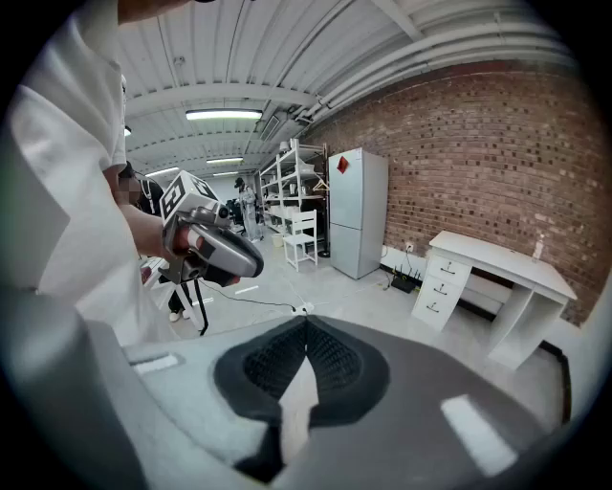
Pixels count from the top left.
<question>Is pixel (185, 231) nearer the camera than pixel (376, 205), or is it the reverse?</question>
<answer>pixel (185, 231)</answer>
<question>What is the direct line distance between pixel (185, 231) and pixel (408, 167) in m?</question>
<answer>2.08</answer>
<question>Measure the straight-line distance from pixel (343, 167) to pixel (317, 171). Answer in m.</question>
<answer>1.62</answer>
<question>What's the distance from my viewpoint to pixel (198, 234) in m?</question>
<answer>0.15</answer>
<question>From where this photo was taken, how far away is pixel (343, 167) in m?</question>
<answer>1.54</answer>
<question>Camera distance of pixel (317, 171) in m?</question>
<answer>2.99</answer>
